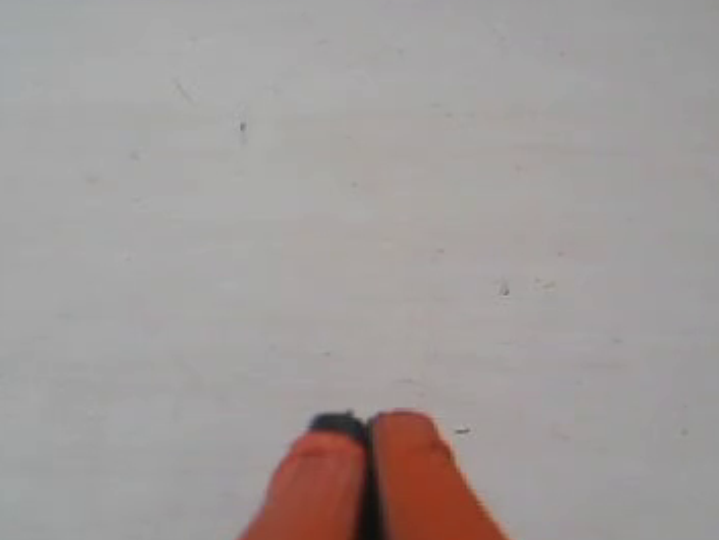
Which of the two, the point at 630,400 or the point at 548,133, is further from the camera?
the point at 548,133

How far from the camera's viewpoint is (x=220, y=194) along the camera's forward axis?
47.6 cm

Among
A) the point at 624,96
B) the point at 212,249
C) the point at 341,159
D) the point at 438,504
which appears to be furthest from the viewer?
the point at 624,96

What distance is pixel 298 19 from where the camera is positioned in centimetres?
62.8

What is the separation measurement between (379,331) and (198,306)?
0.076m

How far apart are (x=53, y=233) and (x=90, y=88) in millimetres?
137

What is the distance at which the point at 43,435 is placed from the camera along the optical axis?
36.1 centimetres

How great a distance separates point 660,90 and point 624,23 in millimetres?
86

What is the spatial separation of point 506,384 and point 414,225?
0.345 feet

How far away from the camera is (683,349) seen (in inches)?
15.00

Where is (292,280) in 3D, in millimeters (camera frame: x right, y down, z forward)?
(-28, 4, 423)

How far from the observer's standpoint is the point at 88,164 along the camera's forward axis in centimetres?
50.1

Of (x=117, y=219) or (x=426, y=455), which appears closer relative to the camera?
(x=426, y=455)

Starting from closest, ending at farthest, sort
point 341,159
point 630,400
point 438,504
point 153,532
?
1. point 438,504
2. point 153,532
3. point 630,400
4. point 341,159

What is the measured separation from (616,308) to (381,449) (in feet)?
1.018

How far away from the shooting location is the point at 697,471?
336 millimetres

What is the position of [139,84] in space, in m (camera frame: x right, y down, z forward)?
(-0.124, -0.105, 0.565)

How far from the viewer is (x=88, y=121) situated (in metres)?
0.534

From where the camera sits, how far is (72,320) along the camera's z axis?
0.408 meters

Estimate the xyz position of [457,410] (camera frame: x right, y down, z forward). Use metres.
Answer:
(0.035, 0.050, 0.361)

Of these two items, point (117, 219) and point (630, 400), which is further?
point (117, 219)

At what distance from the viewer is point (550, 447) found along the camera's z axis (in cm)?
34.7
